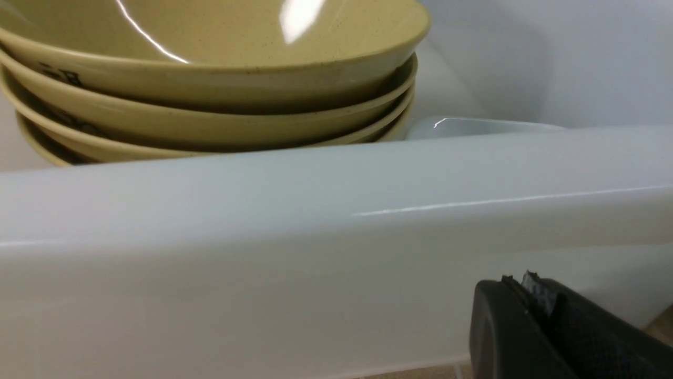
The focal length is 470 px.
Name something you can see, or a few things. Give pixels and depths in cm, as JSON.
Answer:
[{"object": "bowls", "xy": [210, 68], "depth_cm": 16.9}]

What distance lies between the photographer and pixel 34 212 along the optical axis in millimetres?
107

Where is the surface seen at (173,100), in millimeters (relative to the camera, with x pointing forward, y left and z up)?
(181, 63, 36)

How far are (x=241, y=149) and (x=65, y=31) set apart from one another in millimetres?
160

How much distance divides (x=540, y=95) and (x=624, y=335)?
31.8 centimetres

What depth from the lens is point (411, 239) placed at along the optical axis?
114 millimetres

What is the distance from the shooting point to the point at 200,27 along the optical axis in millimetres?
341

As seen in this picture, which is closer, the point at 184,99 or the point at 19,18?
the point at 184,99

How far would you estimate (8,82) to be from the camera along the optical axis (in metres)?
0.209

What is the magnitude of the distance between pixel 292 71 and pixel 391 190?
0.274 feet

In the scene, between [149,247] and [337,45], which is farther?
[337,45]

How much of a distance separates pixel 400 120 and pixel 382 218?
0.154 metres

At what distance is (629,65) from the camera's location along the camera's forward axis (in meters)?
0.286

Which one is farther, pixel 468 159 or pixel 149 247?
pixel 468 159

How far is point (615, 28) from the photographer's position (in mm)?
295

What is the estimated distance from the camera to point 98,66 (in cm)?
17.0

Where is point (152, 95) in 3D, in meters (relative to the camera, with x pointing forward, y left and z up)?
(0.179, 0.070, 0.038)

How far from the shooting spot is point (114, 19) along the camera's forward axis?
1.013 ft
